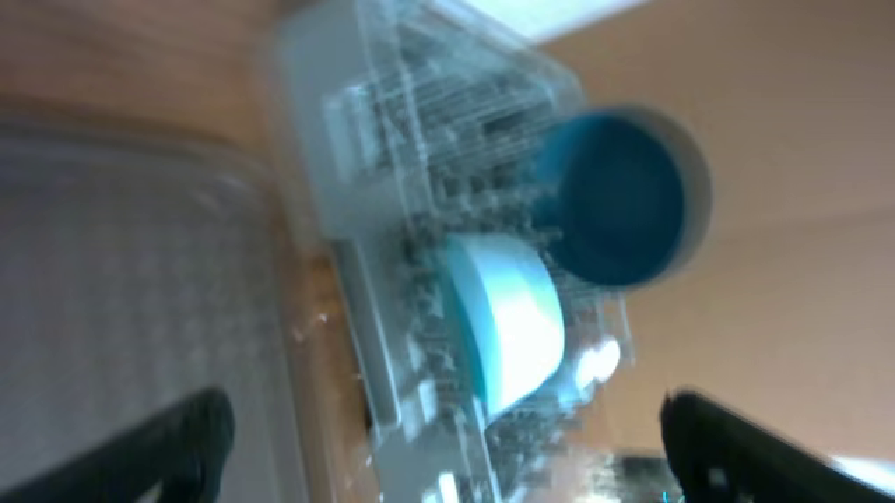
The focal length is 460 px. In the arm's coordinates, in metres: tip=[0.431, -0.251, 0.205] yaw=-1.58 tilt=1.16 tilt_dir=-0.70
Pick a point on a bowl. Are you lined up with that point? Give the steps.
Bowl: at (511, 322)
Spot straight below the gripper: (75, 404)
Offset right in the picture ≈ 0.190 m
Offset up in the picture ≈ 0.056 m
Picture right, in the arm's axes = (cos(yaw), sin(yaw)) = (cos(-1.58), sin(-1.58)) = (-0.009, -1.000)
Picture up, in the arm's axes = (-sin(yaw), cos(yaw)) = (1.000, -0.009)
Move = offset right × picture right + offset up × picture up = 0.190 × (-0.009, -1.000) + 0.056 × (1.000, -0.009) = (0.054, -0.191) m
Goal = tip + move = (0.431, -0.251) + (0.054, -0.191) = (0.485, -0.442) m
Length of the move = √(0.054² + (-0.191)²) = 0.198 m
Lined up (within 0.02 m)? 0.198 ≥ 0.02, so no
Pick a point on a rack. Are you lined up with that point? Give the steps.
Rack: at (418, 280)
Spot straight below the gripper: (75, 404)
Offset right in the picture ≈ 0.162 m
Offset up in the picture ≈ 0.086 m
Picture right, in the arm's axes = (cos(yaw), sin(yaw)) = (cos(-1.58), sin(-1.58)) = (-0.009, -1.000)
Picture up, in the arm's axes = (-sin(yaw), cos(yaw)) = (1.000, -0.009)
Move = offset right × picture right + offset up × picture up = 0.162 × (-0.009, -1.000) + 0.086 × (1.000, -0.009) = (0.085, -0.163) m
Goal = tip + move = (0.431, -0.251) + (0.085, -0.163) = (0.516, -0.414) m
Length of the move = √(0.085² + (-0.163)²) = 0.184 m
Lined up (within 0.02 m)? 0.184 ≥ 0.02, so no
